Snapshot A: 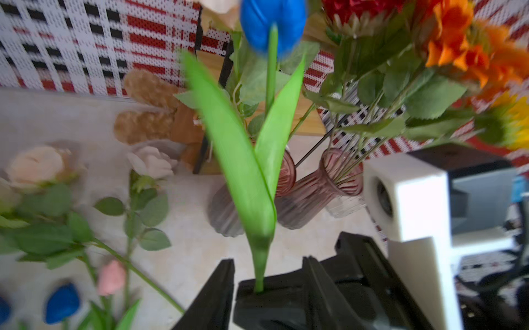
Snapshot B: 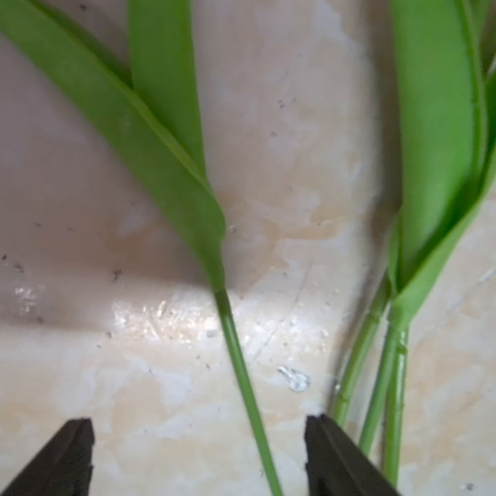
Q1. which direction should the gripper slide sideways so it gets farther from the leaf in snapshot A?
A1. Right

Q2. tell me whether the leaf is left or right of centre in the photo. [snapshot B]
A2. Left

